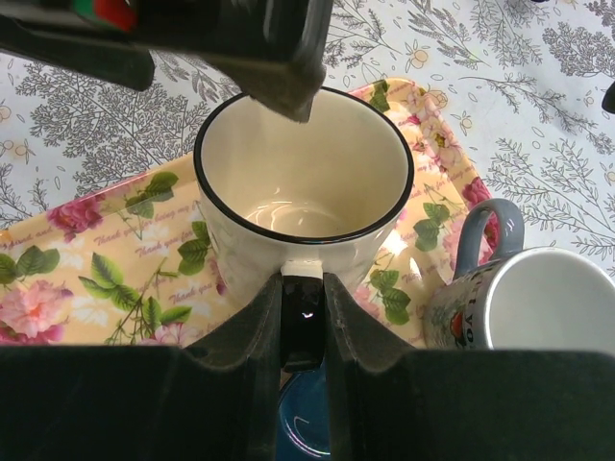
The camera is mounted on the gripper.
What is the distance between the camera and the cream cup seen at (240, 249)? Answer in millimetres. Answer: 147mm
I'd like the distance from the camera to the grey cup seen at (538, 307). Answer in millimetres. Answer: 172mm
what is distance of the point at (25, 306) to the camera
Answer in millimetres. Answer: 213mm
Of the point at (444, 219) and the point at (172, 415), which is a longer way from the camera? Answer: the point at (444, 219)
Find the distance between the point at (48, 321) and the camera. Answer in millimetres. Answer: 213mm
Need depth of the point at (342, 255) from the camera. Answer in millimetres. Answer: 143mm
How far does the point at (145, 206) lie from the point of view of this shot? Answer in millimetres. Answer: 234mm
